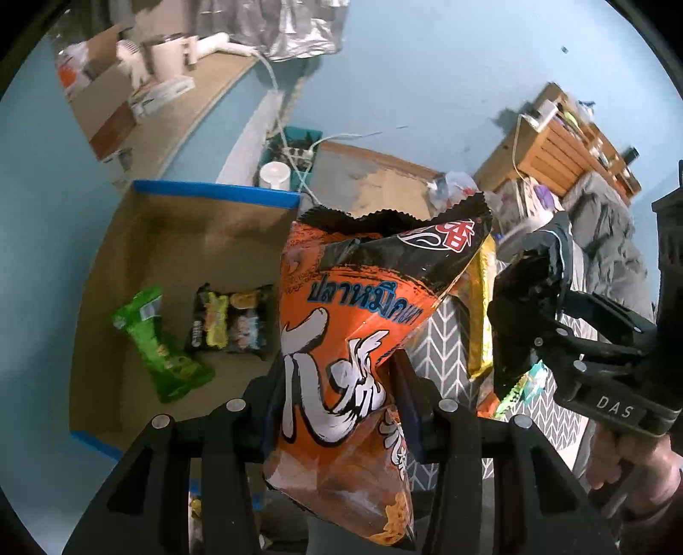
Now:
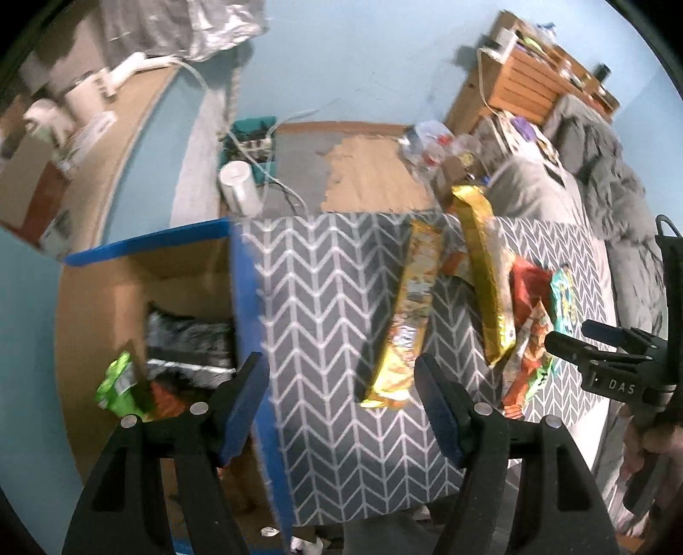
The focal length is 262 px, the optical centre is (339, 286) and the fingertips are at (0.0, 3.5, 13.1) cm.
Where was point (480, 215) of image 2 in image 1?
[484, 248]
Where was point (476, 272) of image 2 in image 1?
[472, 297]
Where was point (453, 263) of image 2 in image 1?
[455, 284]
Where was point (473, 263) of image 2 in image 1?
[471, 288]
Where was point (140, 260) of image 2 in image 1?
[207, 206]
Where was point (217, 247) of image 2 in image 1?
[277, 217]
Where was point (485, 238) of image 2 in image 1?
[485, 267]
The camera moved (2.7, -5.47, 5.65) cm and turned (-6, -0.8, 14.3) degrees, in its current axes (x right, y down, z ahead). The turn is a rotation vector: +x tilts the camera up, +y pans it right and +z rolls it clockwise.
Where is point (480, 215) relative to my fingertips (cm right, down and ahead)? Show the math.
Same point in image 1: (484, 248)
Lens distortion: too large to triangulate
Depth by eye ≈ 25.4 cm
Right of the camera ≈ 15.6 cm
Down from the camera ≈ -8.0 cm
Offset = (right, down, depth) − fingertips = (15.6, -8.0, 25.4) − (0.0, 3.5, 13.1) = (15.6, -11.5, 12.3) cm
Between the fingers? no
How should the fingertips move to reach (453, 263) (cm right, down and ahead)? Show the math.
Same point in image 1: (455, 284)
Lens distortion: small
Without the rotation = (455, 284) rotated by (6, 0.8, -14.3) degrees = (453, 227)
Disparity in y = 227 − 263 = -36 px
Pixels from centre = 227 − 286 = -59 px
Depth = (focal length × move down − pixels from centre × move ahead) / disparity = (262 × (-5.47) − (-59) × 5.65) / (-36) = (-1433.14 − (-333.35)) / (-36) = -1099.79 / (-36) = 30.5 cm
Right of the camera ≈ 14.3 cm
Down from the camera ≈ -3.0 cm
Offset = (right, down, depth) − fingertips = (14.3, -3.0, 30.5) − (0.0, 3.5, 13.1) = (14.3, -6.5, 17.4) cm
Between the fingers? no
